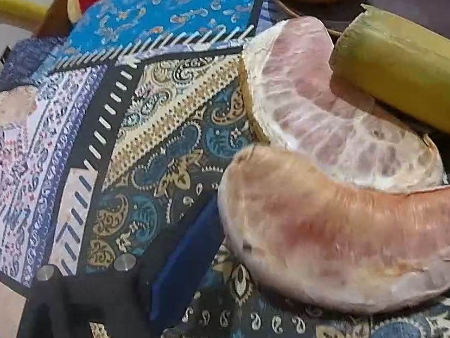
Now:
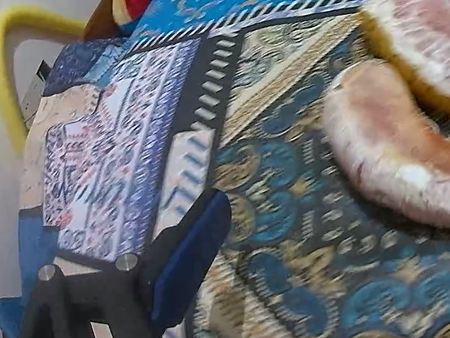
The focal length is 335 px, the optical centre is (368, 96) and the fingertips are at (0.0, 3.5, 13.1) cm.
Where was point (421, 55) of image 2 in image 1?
[278, 125]
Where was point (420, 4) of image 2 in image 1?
[296, 57]
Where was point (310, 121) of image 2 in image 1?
[176, 178]
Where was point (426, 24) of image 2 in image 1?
[295, 84]
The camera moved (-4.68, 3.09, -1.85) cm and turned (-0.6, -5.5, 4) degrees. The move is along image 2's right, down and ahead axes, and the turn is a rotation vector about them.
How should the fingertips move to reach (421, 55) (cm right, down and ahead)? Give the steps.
In image 1: (278, 125)
Lens distortion: small
Without the rotation = (278, 125) rotated by (0.6, 5.5, -4) degrees = (314, 126)
Shift in x = 314 - 421 = -107 px
Pixels from centre = 314 - 368 = -54 px
Depth = (focal length * move right - pixels from centre * move ahead) / shift = (335 * (-4.68) - (-54) * (-1.85)) / (-107) = (-1567.8 - 99.9) / (-107) = -1667.7 / (-107) = 15.6 cm
Right of the camera = (x - centre x) * depth / focal length = (421 - 368) * 15.6 / 335 = 2.5 cm
Down from the camera = (y - centre y) * depth / focal length = (55 - 96) * 15.6 / 335 = -1.9 cm
Offset = (right, down, depth) - fingertips = (2.5, -1.9, 15.6) - (0.0, 3.5, 13.1) = (2.5, -5.4, 2.5) cm
Between the fingers? no
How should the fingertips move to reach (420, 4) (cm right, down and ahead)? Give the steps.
In image 1: (296, 57)
Lens distortion: small
Without the rotation = (296, 57) rotated by (0.6, 5.5, -4) degrees = (326, 58)
Shift in x = 326 - 420 = -94 px
Pixels from centre = 326 - 368 = -42 px
Depth = (focal length * move right - pixels from centre * move ahead) / shift = (335 * (-4.68) - (-42) * (-1.85)) / (-94) = (-1567.8 - 77.7) / (-94) = -1645.5 / (-94) = 17.5 cm
Right of the camera: about 2.8 cm
Down from the camera: about -5.1 cm
Offset = (right, down, depth) - fingertips = (2.8, -5.1, 17.5) - (0.0, 3.5, 13.1) = (2.8, -8.6, 4.4) cm
Between the fingers? no
